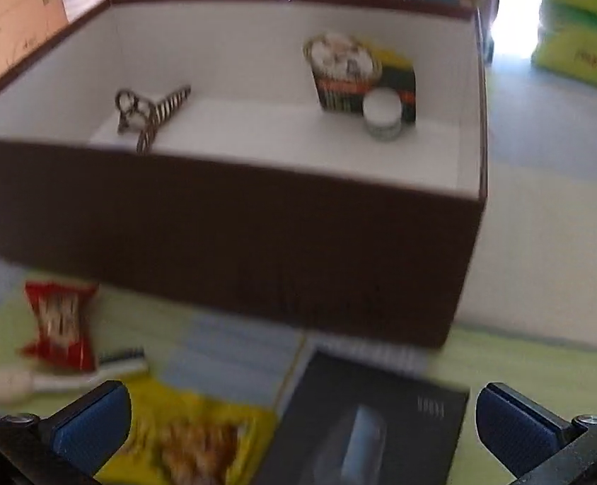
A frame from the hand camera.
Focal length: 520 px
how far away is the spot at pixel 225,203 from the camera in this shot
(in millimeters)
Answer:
256
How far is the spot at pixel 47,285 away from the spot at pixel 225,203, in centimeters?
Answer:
15.0
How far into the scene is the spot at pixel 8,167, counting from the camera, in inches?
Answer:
11.2
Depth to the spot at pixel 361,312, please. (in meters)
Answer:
0.289
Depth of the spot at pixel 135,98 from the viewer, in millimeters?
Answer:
470
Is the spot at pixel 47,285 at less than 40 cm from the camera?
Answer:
yep
